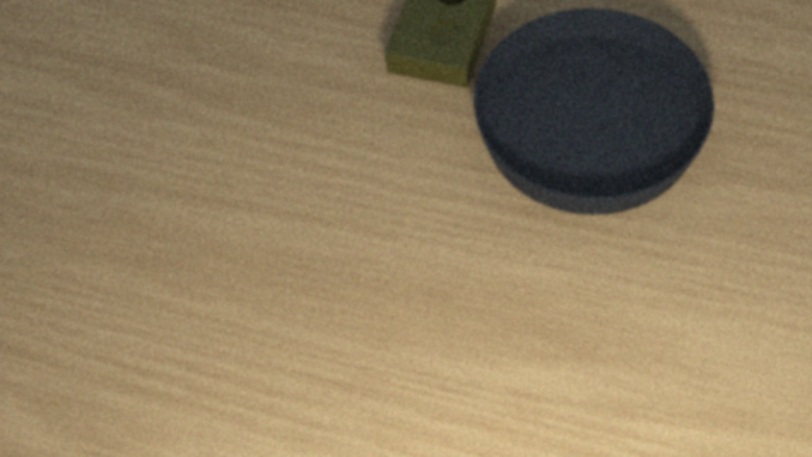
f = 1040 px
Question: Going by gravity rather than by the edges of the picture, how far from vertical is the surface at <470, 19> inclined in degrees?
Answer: Roughly 89 degrees

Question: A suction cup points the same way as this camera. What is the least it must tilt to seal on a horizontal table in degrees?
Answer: Roughly 31 degrees

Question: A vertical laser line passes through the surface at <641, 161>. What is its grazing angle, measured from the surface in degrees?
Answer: Roughly 90 degrees

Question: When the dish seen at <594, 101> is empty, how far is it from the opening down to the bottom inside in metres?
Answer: Roughly 0.02 m

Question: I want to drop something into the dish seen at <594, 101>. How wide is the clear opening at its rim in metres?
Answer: Roughly 0.14 m

